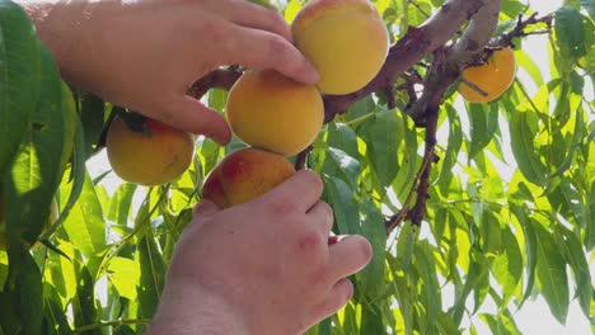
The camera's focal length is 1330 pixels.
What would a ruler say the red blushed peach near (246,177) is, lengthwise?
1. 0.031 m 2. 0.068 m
2. 0.068 m

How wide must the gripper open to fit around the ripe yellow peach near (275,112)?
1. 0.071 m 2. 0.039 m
1. 0.071 m

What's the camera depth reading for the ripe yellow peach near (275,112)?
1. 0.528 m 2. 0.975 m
2. 0.975 m

